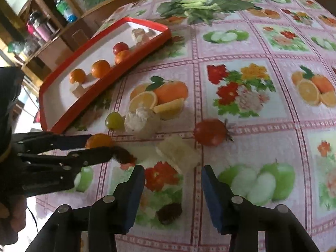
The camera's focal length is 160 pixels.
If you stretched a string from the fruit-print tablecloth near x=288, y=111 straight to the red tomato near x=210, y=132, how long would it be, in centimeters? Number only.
10.7

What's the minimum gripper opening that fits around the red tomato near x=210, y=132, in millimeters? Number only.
33

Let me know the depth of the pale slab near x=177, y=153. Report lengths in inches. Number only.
5.6

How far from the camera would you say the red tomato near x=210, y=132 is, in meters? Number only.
0.145

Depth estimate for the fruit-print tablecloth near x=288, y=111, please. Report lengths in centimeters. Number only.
15.2

